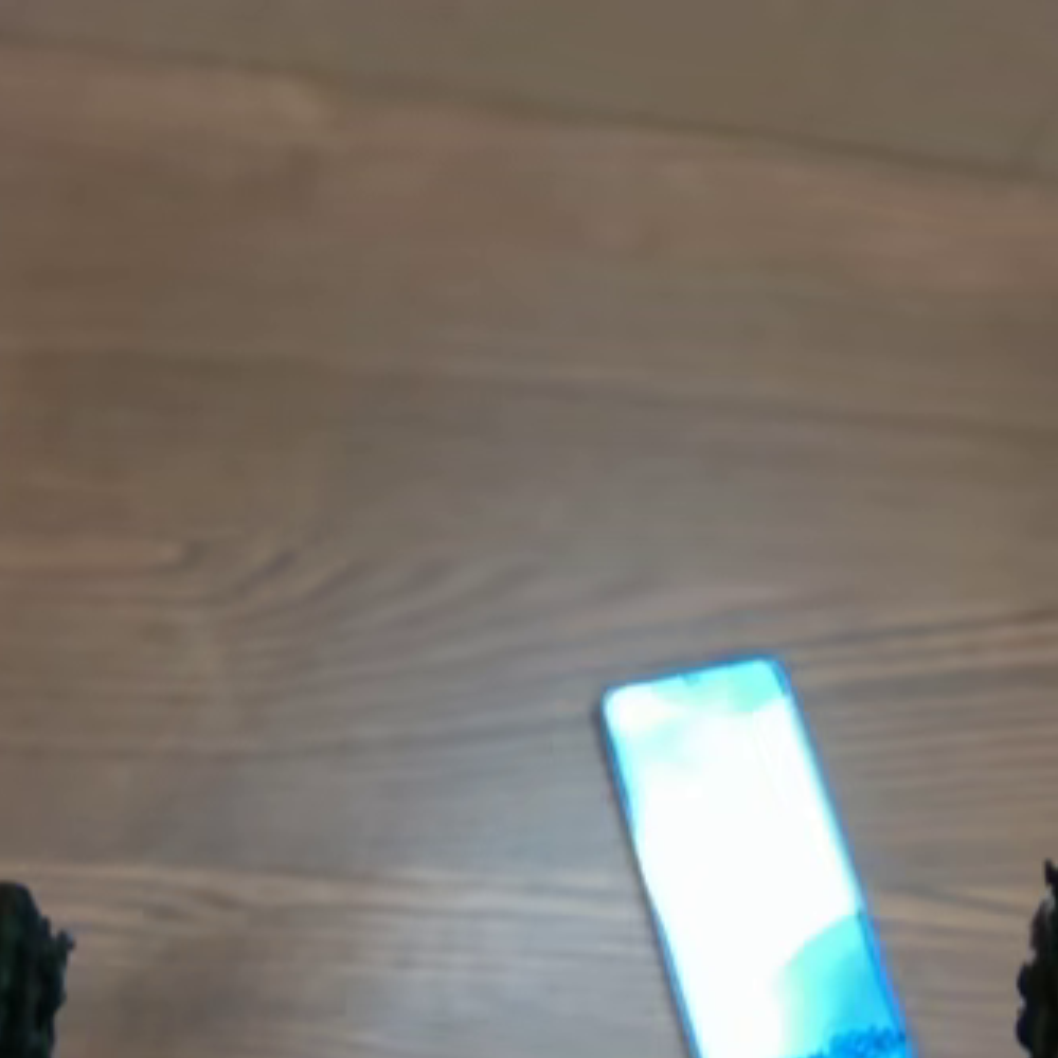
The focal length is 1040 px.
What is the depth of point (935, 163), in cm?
55.3
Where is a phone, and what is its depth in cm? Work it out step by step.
Location: (757, 903)
Edge pixels: (657, 921), (850, 860)
Size in the image = √((850 - 657)² + (921 - 860)²) = 202 px
Real size ≈ 7.6 cm
Distance = focal length · real size / size in the image = 1040 · 7.6 / 202 = 39.1 cm
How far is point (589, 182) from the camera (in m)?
0.509
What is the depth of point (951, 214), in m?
0.540
